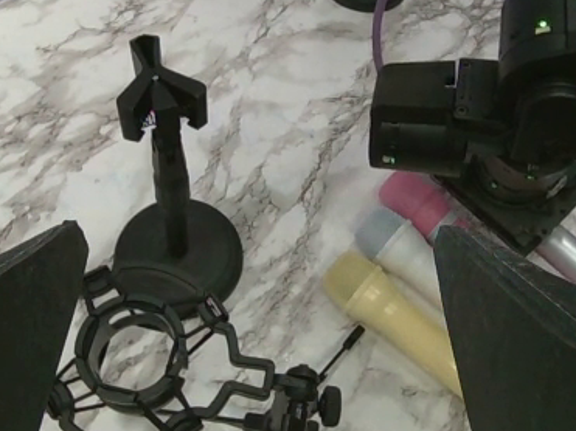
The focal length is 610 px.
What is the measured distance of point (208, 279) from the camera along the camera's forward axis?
0.515m

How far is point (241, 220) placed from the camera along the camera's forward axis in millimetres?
560

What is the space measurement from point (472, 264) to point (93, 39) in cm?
61.2

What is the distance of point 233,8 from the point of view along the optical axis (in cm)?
68.8

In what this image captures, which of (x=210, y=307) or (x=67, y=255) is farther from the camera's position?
(x=210, y=307)

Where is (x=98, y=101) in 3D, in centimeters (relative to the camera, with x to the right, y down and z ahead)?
(-19.1, -11.5, 60.7)

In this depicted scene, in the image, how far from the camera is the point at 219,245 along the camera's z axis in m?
0.532

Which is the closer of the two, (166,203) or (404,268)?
(166,203)

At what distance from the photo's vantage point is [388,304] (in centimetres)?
49.3

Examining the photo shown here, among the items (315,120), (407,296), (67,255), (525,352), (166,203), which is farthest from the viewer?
(315,120)

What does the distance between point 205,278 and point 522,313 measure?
433 millimetres

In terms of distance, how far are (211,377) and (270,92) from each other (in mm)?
298

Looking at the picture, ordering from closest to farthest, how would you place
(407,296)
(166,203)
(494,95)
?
(494,95) < (166,203) < (407,296)

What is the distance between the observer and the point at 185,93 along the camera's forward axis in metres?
0.346

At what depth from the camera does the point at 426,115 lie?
36.4cm

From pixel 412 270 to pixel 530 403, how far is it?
425 mm

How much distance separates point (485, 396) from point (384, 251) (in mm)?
398

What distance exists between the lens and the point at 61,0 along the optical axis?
26.25 inches

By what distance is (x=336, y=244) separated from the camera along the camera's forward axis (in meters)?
0.559

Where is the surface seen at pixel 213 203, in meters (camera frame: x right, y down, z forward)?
(-0.069, -0.011, 0.565)

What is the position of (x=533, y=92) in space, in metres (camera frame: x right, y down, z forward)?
(0.122, -0.061, 0.297)

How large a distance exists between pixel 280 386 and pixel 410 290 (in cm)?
24.9

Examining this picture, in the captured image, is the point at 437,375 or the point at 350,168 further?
the point at 350,168
